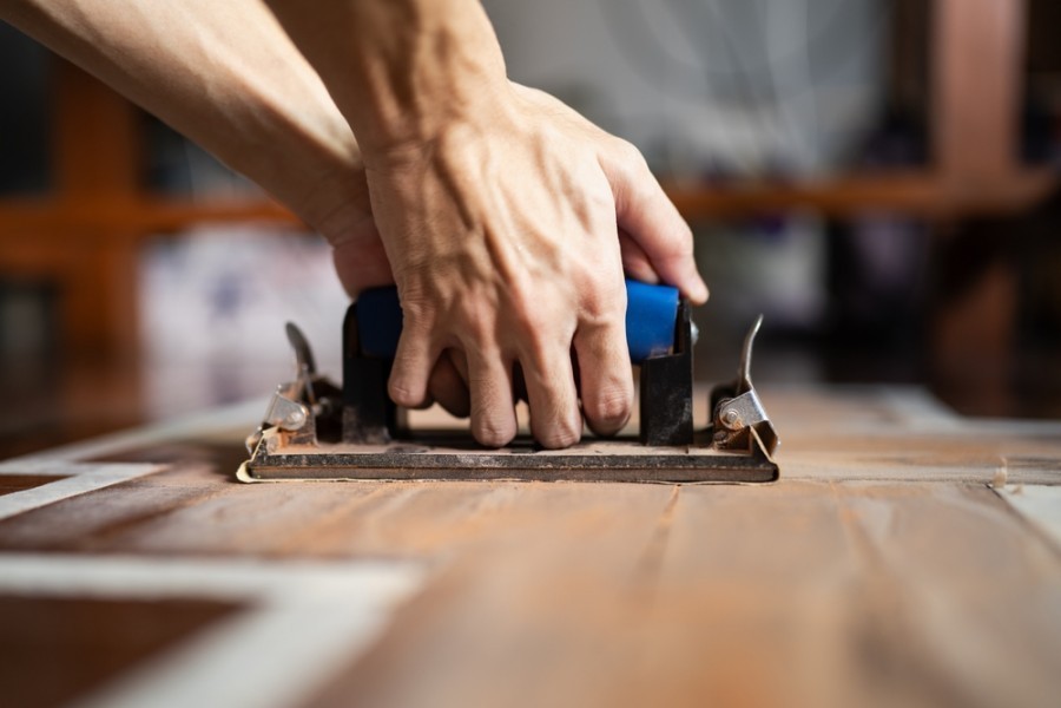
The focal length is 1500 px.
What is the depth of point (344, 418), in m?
0.60
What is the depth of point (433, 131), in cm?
52.8
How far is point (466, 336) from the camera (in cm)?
55.8
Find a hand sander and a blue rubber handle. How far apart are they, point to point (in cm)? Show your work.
Hand sander: at (403, 451), depth ≈ 57.1 cm
Blue rubber handle: at (638, 320), depth ≈ 57.5 cm
Gap across the image ≈ 10.2 cm
Depth gap = 57.5 - 57.1 = 0.4 cm
Straight-line distance = √(gap across the image² + depth gap²) = √(10.2² + 0.4²) = 10.2 cm
